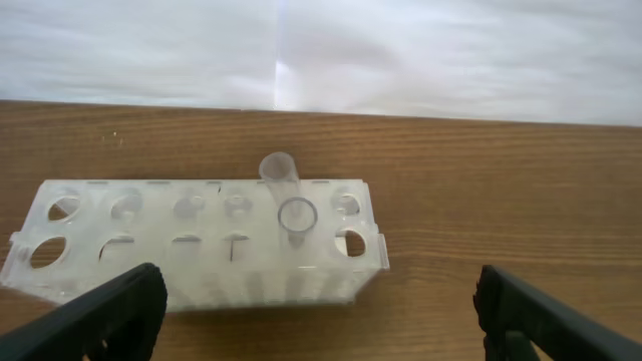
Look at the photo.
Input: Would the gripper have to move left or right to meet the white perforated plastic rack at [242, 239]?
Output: The white perforated plastic rack at [242, 239]? left.
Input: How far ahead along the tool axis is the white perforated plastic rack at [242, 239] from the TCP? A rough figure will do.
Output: 3 inches from the fingertips.
